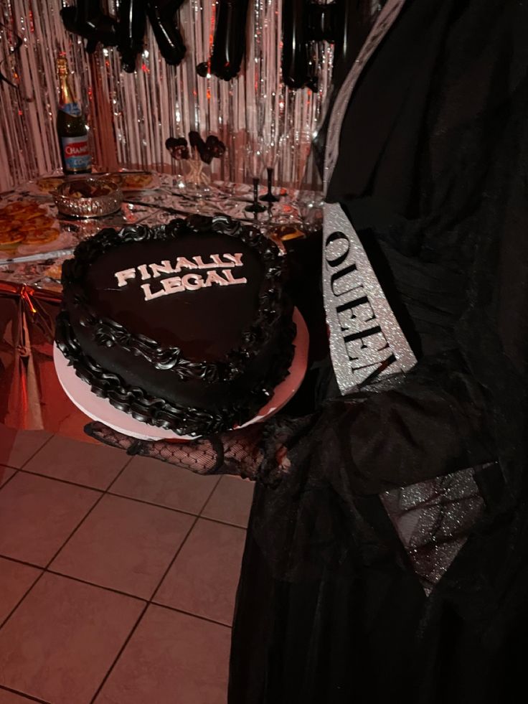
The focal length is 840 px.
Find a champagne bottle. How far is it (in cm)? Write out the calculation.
Pixel: (71, 126)
Endpoints: (59, 54), (78, 172)
Size in the image = sqrt((78 - 59)^2 + (172 - 54)^2) = 120 px
Actual size ≈ 27.3 cm
Distance from the camera = focal length * actual size / size in the image = 840 * 27.3 / 120 = 191.1 cm
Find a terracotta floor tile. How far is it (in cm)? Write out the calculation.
Pixel: (124, 545)
Endpoints: (51, 566), (190, 526)
Size in the image = sqrt((190 - 51)^2 + (566 - 526)^2) = 145 px
Actual size ≈ 35.0 cm
Distance from the camera = focal length * actual size / size in the image = 840 * 35.0 / 145 = 202.8 cm
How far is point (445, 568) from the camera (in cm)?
119.8
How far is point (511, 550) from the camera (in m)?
1.16
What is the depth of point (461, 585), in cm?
119.3
